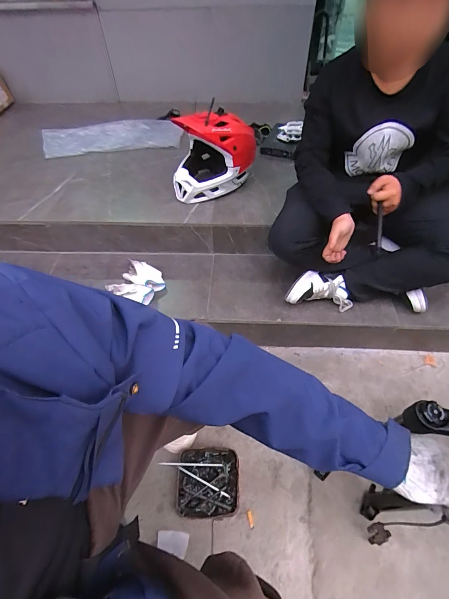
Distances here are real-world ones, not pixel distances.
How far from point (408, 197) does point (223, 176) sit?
577 mm

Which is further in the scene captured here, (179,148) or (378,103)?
(179,148)

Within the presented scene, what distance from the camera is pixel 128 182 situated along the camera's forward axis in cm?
125.9

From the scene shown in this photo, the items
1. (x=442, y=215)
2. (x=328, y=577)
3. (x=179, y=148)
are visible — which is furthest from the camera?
(x=179, y=148)

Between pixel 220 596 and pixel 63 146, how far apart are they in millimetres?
1668

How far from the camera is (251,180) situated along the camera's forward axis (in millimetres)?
1222

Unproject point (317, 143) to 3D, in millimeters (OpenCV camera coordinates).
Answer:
(246, -411, 816)

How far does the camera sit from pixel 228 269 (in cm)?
113.0

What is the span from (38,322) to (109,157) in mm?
1417

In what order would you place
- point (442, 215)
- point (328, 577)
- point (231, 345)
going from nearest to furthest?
1. point (231, 345)
2. point (328, 577)
3. point (442, 215)

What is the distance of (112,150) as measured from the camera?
141.2 centimetres

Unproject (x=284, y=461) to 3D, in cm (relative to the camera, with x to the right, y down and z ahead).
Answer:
(16.1, 43.4, 83.3)

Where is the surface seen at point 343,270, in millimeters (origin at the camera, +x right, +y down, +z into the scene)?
(370, -90, 962)

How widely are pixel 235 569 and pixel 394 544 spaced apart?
22.88 inches

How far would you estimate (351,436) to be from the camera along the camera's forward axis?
0.40 m

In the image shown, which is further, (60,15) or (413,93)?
(60,15)

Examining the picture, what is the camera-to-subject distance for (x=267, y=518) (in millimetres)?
794

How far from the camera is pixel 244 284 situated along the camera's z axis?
105.6 centimetres

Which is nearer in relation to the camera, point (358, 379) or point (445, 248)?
point (445, 248)

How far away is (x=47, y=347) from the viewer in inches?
8.35

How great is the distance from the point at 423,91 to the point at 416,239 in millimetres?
355

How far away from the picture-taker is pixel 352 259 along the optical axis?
3.114 ft

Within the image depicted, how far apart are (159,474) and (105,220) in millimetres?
831
